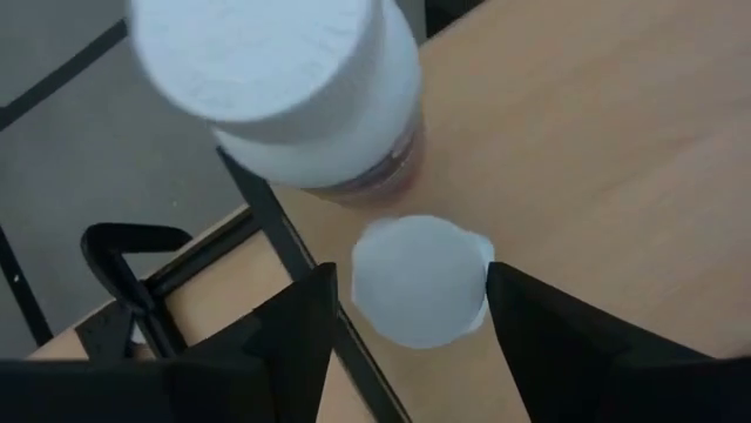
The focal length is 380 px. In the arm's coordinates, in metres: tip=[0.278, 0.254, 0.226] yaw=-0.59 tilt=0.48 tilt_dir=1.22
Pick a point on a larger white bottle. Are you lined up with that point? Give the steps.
Larger white bottle: pixel (282, 81)
Spot straight below the gripper: (414, 280)
Gap right in the picture: about -0.023 m
Gap up in the picture: about 0.039 m
Picture right, in the arm's axes = (cos(yaw), sin(yaw)) = (cos(-0.59), sin(-0.59)) = (0.831, -0.556)
Picture up, in the arm's axes = (-sin(yaw), cos(yaw)) = (0.556, 0.831)
Move = gap right * picture right + gap up * picture up = -0.023 * (0.831, -0.556) + 0.039 * (0.556, 0.831) = (0.003, 0.045) m
Goal = tip + move = (0.278, 0.254) + (0.003, 0.045) = (0.281, 0.299) m
Distance to move = sqrt(0.003^2 + 0.045^2) = 0.045 m
Lined up (within 0.02 m)? 0.045 >= 0.02, so no
